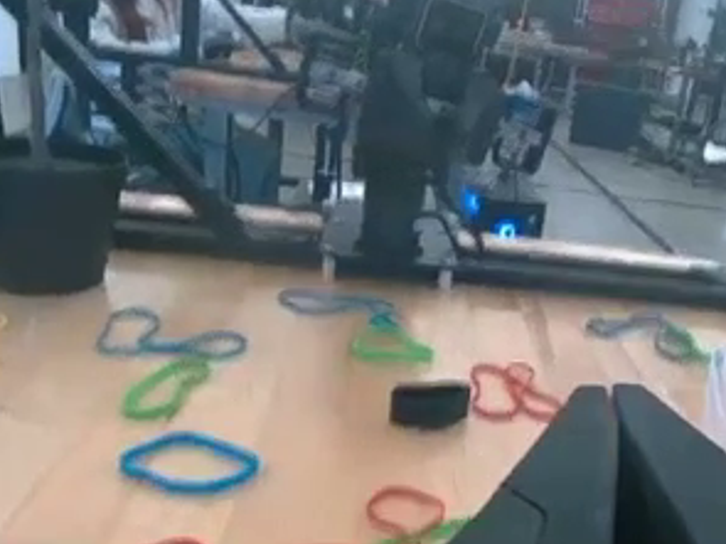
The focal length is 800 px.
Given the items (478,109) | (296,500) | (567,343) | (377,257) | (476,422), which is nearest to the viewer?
(296,500)

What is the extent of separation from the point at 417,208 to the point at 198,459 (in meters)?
0.353

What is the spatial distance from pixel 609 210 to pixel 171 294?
289.6 centimetres

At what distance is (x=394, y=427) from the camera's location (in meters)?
0.505

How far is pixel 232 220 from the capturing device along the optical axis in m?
0.787

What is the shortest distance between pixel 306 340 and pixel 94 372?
147 mm

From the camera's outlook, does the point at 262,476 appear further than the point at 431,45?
No

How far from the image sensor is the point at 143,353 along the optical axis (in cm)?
57.7

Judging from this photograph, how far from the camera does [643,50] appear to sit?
3.902 metres

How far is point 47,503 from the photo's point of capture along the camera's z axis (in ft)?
1.344

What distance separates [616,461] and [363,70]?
21.51 inches

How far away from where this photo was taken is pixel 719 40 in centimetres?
382.6

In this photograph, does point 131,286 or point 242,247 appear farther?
point 242,247

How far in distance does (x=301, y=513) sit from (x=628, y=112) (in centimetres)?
393.8

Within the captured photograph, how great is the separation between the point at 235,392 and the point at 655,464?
474 millimetres

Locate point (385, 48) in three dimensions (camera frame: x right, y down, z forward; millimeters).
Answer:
(19, -167, 614)

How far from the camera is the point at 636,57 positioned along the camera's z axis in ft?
12.848

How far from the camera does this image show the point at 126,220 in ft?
2.615

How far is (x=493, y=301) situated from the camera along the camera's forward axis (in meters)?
0.753

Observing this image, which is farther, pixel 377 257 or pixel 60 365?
pixel 377 257

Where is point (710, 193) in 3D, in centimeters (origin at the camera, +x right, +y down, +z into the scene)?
(172.2, -40.2, 377.0)

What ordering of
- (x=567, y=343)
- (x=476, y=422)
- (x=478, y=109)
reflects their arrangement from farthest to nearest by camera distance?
1. (x=567, y=343)
2. (x=478, y=109)
3. (x=476, y=422)

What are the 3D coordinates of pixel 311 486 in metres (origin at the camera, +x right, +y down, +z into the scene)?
(-0.026, 0.115, 0.437)
